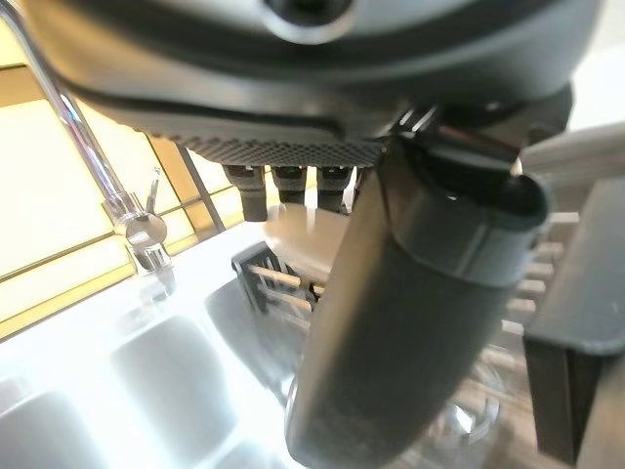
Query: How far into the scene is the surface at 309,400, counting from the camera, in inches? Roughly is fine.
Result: 3 inches
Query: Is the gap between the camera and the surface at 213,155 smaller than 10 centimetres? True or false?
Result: true
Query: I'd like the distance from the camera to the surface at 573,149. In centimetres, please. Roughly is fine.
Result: 30 centimetres
